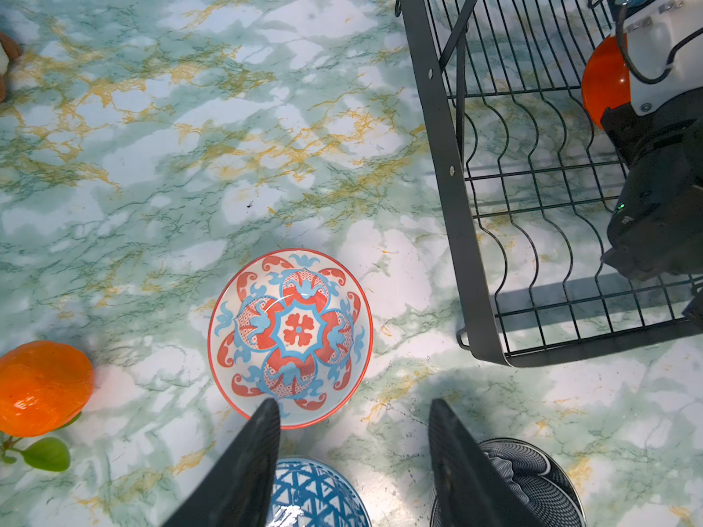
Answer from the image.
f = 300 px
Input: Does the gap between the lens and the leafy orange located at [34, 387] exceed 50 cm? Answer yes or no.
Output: no
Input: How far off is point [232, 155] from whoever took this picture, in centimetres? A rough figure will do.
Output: roughly 30 cm
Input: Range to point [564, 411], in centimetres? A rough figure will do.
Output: roughly 29 cm
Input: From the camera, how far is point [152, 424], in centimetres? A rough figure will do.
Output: roughly 26 cm
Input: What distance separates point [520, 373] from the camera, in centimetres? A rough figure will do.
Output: roughly 30 cm
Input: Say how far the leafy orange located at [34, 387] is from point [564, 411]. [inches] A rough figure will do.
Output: roughly 17 in
